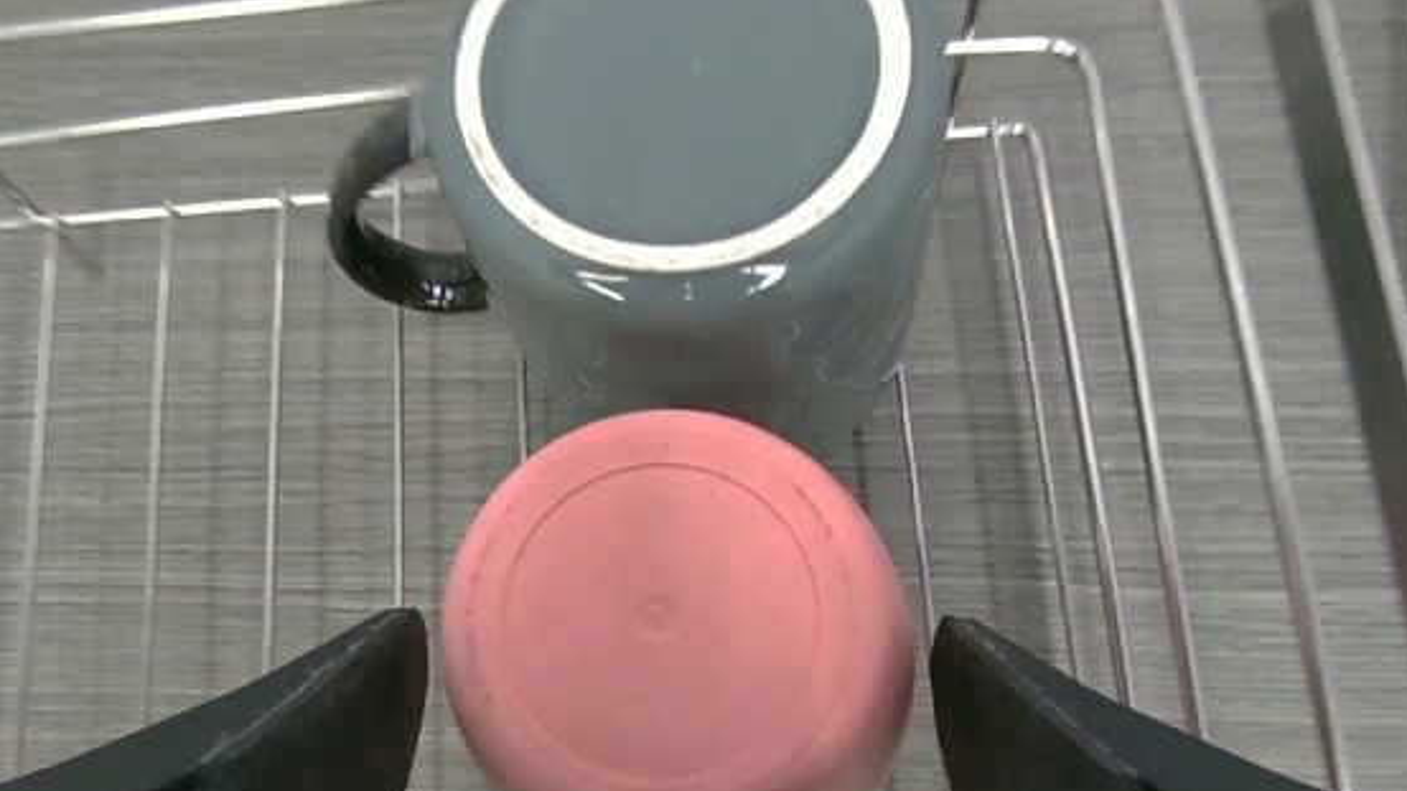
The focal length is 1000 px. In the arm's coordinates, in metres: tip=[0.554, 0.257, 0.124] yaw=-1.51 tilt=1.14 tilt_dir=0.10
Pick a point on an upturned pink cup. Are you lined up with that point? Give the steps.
Upturned pink cup: at (678, 677)
Going straight down, the gripper lands at: (674, 643)
Gap right in the image ~ 0.003 m
Gap up in the image ~ -0.009 m
Image right, in the arm's axes = (cos(yaw), sin(yaw)) = (cos(-1.51), sin(-1.51)) = (0.061, -0.998)
Image up, in the arm's axes = (-sin(yaw), cos(yaw)) = (0.998, 0.061)
Move = gap right * image right + gap up * image up = 0.003 * (0.061, -0.998) + (-0.009) * (0.998, 0.061) = (-0.009, -0.004) m
Goal = tip + move = (0.554, 0.257) + (-0.009, -0.004) = (0.545, 0.253) m
Distance to move = sqrt((-0.009)**2 + (-0.004)**2) = 0.010 m
Lined up (within 0.02 m)? 0.010 < 0.02, so yes
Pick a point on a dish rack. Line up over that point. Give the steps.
Dish rack: at (1199, 550)
Going straight down, the gripper lands at: (674, 643)
Gap right in the image ~ 0.119 m
Gap up in the image ~ 0.037 m
Image right, in the arm's axes = (cos(yaw), sin(yaw)) = (cos(-1.51), sin(-1.51)) = (0.061, -0.998)
Image up, in the arm's axes = (-sin(yaw), cos(yaw)) = (0.998, 0.061)
Move = gap right * image right + gap up * image up = 0.119 * (0.061, -0.998) + 0.037 * (0.998, 0.061) = (0.044, -0.117) m
Goal = tip + move = (0.554, 0.257) + (0.044, -0.117) = (0.598, 0.140) m
Distance to move = sqrt(0.044**2 + (-0.117)**2) = 0.125 m
Lined up to begin with (within 0.02 m)? 0.125 >= 0.02, so no
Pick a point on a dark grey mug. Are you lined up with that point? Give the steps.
Dark grey mug: at (685, 105)
Going straight down, the gripper lands at: (674, 643)
Gap right in the image ~ 0.002 m
Gap up in the image ~ 0.079 m
Image right, in the arm's axes = (cos(yaw), sin(yaw)) = (cos(-1.51), sin(-1.51)) = (0.061, -0.998)
Image up, in the arm's axes = (-sin(yaw), cos(yaw)) = (0.998, 0.061)
Move = gap right * image right + gap up * image up = 0.002 * (0.061, -0.998) + 0.079 * (0.998, 0.061) = (0.079, 0.003) m
Goal = tip + move = (0.554, 0.257) + (0.079, 0.003) = (0.633, 0.260) m
Distance to move = sqrt(0.079**2 + 0.003**2) = 0.079 m
Lined up (within 0.02 m)? 0.079 >= 0.02, so no
